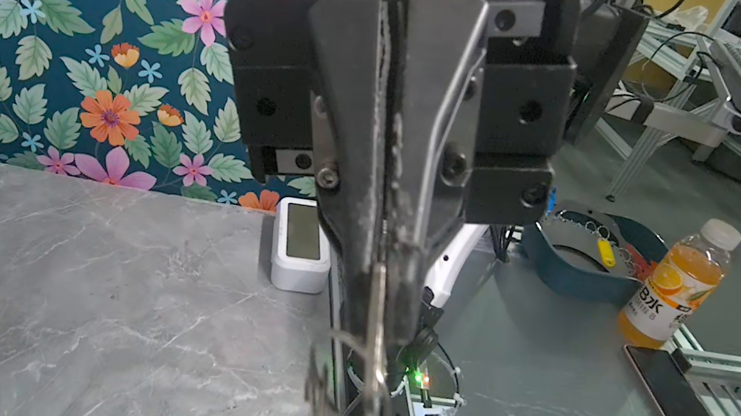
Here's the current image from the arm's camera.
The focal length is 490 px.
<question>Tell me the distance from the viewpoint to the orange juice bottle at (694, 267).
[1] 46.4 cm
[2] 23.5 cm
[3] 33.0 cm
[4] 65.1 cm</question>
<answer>[4] 65.1 cm</answer>
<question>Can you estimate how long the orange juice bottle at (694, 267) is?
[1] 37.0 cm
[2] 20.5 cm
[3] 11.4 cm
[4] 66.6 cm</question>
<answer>[2] 20.5 cm</answer>
